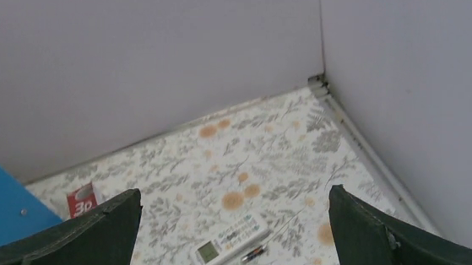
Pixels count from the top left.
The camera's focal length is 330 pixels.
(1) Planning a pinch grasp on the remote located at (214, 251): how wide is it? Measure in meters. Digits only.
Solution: 0.044
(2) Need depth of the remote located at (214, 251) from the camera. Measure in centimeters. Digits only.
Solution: 51.1
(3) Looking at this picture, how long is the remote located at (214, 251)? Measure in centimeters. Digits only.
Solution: 12.7
